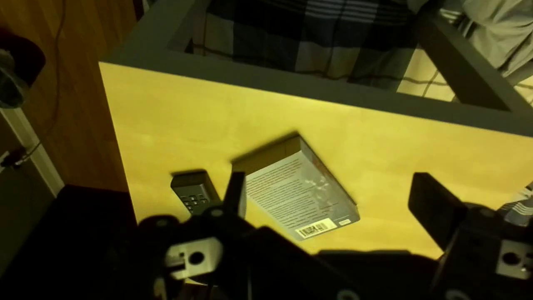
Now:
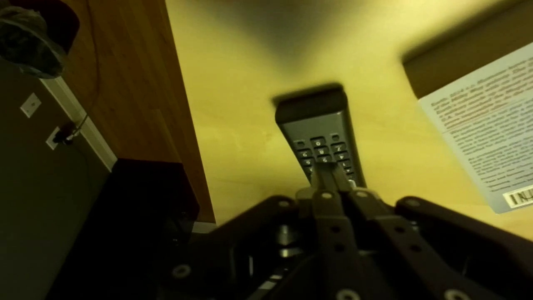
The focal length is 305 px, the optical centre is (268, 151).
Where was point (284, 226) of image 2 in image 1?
on the gripper
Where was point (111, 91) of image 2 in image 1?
[68, 122]
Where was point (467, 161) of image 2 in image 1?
[267, 212]
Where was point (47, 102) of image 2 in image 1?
[0, 128]
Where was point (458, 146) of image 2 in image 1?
[259, 204]
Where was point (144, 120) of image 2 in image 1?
[97, 150]
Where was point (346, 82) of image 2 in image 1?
[207, 169]
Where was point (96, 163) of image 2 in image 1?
[42, 188]
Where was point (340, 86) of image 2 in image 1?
[205, 170]
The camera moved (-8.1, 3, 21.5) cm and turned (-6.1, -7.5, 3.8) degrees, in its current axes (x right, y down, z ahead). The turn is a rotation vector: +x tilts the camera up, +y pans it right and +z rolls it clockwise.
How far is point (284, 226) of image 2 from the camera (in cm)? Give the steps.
Match in image 1: it moves with the camera, so can't triangulate
Depth ≈ 11.7 cm
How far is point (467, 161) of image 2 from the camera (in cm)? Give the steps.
Match in image 1: (267, 212)
Lens distortion: small
Without the rotation = (267, 212) rotated by (6.1, 7.5, -3.8) degrees = (310, 178)
Parallax in x = 310 - 467 = -157 px
Pixels from centre = 310 - 268 = 42 px
Depth = (focal length * move right - pixels from centre * move ahead) / parallax = (305 * (-8.1) - 42 * 21.5) / (-157) = (-2470.5 - 903) / (-157) = -3373.5 / (-157) = 21.5 cm
